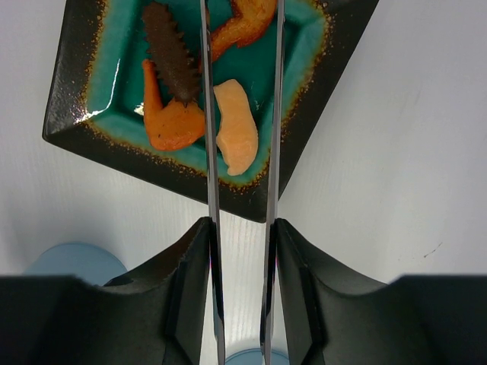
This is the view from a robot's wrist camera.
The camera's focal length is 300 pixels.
- xyz of the food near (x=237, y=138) relative to the camera, in inches, axes x right, y up, z backward.
= (-0.3, 1.5, -9.8)
